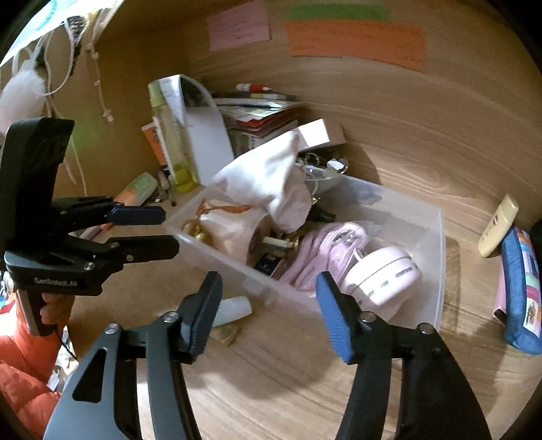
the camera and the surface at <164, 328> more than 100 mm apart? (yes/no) no
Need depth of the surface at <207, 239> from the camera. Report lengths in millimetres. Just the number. 188
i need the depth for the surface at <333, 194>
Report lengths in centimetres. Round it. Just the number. 25
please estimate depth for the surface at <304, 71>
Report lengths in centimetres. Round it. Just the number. 25
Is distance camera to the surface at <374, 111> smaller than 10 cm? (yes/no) no
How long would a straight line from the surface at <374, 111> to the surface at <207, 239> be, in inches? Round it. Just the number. 11
